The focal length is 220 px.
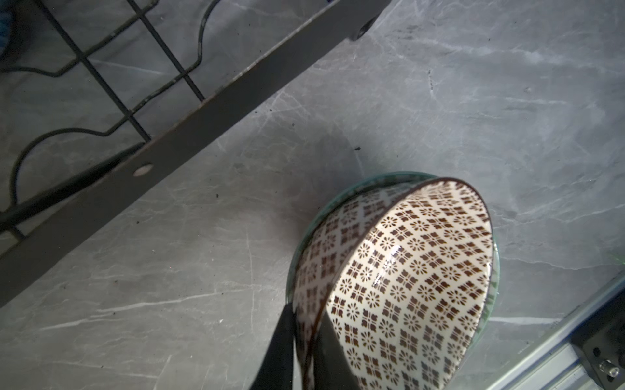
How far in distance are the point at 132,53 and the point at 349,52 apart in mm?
138

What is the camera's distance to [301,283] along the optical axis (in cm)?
8.9

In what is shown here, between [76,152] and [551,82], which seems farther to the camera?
[551,82]

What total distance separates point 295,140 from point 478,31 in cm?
15.1

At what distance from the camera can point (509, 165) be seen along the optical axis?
17.4 cm

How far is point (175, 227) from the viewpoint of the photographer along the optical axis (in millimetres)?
156

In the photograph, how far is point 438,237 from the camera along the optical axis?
0.449 feet

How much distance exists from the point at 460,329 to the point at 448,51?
17.3 centimetres

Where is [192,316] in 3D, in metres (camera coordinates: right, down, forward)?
(-0.085, 0.089, 0.166)

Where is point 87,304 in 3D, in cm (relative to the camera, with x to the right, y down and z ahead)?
(-15.7, 7.6, 15.7)

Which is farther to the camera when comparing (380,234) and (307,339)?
(380,234)

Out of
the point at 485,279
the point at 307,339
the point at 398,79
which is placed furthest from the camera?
the point at 398,79

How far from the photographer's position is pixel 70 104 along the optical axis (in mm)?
135

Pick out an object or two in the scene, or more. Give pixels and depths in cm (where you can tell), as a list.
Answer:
- black-white geometric bowl (406,270): 15.0 cm
- pale green bowl (343,196)

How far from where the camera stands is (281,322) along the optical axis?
0.080 metres

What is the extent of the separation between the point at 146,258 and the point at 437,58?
24.8cm

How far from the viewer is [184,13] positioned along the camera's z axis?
134mm

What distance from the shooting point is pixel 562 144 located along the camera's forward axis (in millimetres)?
176
